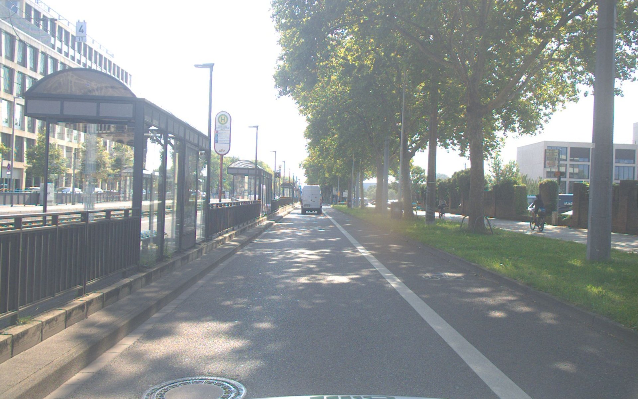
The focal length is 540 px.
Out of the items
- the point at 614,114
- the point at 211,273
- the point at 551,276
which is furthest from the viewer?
the point at 614,114

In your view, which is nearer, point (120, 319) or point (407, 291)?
point (120, 319)

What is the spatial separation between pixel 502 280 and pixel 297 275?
378 centimetres

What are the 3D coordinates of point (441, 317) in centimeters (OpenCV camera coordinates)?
(149, 147, 683)

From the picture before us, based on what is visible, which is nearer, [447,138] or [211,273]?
[211,273]

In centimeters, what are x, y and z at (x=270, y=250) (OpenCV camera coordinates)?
(-150, 145, 1510)

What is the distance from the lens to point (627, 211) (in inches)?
1036

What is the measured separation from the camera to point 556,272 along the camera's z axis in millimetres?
10280

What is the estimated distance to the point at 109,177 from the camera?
73356mm

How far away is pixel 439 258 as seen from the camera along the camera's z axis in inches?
531

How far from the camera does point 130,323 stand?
19.7ft

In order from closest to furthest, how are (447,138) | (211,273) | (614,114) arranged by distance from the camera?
1. (211,273)
2. (614,114)
3. (447,138)

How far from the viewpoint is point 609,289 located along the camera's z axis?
336 inches

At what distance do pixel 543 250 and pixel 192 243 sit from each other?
30.5 feet

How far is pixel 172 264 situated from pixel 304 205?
133 ft

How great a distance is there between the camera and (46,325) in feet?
16.5

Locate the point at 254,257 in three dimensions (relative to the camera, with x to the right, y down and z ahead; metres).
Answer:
(-1.72, 1.44, 13.30)

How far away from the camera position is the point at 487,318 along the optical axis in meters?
6.83

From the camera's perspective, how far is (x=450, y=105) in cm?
3214

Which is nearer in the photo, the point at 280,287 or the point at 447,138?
the point at 280,287

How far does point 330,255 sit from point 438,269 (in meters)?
3.34

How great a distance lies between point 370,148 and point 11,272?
53827mm

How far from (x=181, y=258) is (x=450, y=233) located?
11987 mm
